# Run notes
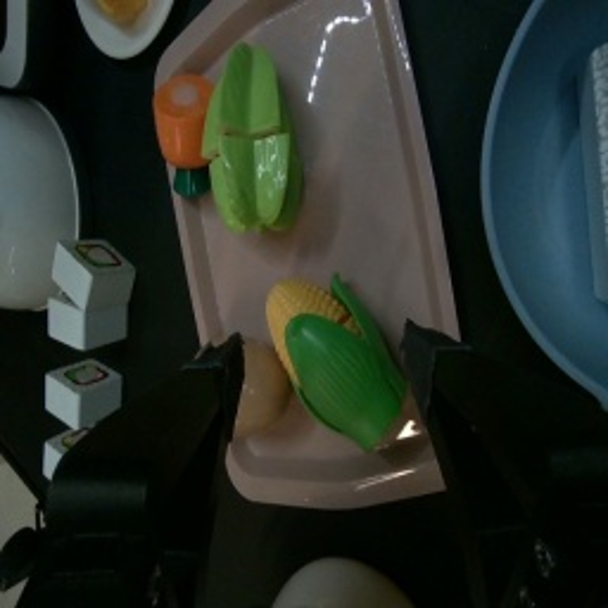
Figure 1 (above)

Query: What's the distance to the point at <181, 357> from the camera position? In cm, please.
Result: From the viewpoint of this photo, the point at <181, 357> is 30.9 centimeters away.
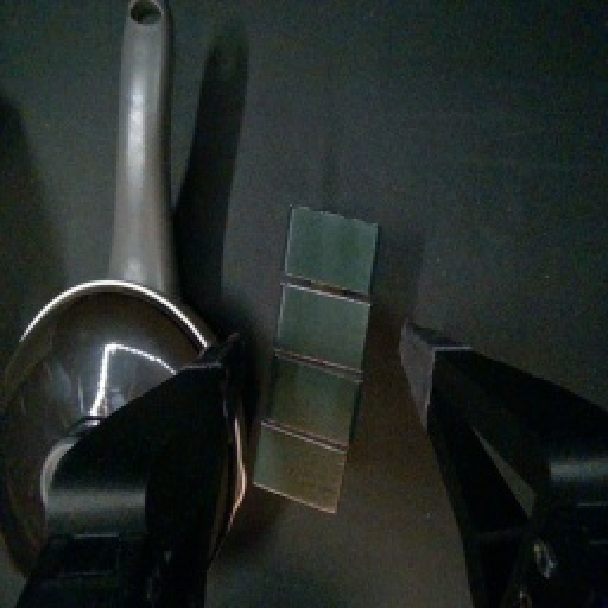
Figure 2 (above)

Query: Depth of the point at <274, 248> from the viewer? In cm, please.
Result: Measured from the camera, the point at <274, 248> is 17.2 centimeters away.
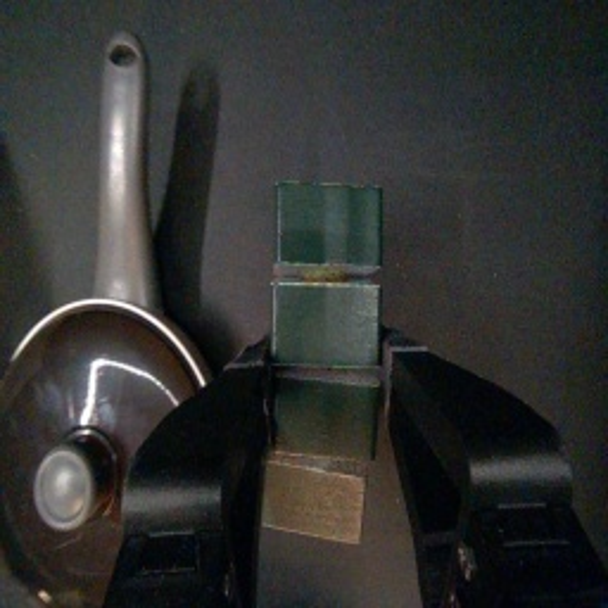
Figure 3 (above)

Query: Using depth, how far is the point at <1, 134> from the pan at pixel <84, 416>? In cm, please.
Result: The 3D distance between the point at <1, 134> and the pan at pixel <84, 416> comes to 14.1 centimeters.
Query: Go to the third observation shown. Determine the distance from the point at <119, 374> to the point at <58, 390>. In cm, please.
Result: The vector from the point at <119, 374> to the point at <58, 390> has a length of 2.7 centimeters.
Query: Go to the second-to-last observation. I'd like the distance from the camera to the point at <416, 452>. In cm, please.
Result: The estimated depth of the point at <416, 452> from the camera is 16.8 centimeters.
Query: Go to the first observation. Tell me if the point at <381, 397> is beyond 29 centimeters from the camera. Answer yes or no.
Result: no
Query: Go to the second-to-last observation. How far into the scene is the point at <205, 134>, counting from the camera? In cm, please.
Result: The distance from the camera to the point at <205, 134> is 17.4 centimeters.
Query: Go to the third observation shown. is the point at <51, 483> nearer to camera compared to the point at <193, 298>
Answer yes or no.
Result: yes
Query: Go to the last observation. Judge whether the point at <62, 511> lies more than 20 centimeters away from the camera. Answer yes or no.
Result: no
